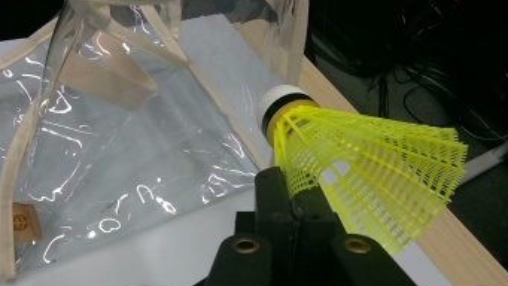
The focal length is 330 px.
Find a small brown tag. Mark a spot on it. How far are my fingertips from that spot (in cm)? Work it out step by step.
Where the fingertips would meet: pixel (281, 194), depth ≈ 11.2 cm
Small brown tag: pixel (27, 227), depth ≈ 24.9 cm
Ahead = object depth - fingertip depth = 24.9 - 11.2 = 13.7 cm
Right of the fingertips ≈ -18.5 cm
Down from the fingertips ≈ 3.4 cm
Total distance = sqrt(ahead^2 + right^2 + down^2) = sqrt(13.7^2 + (-18.5)^2 + 3.4^2) = 23.3 cm
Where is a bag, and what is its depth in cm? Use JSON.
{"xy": [116, 140], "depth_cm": 33.6}
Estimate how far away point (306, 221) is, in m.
0.07
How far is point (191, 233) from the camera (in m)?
0.30
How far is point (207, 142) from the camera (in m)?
0.36
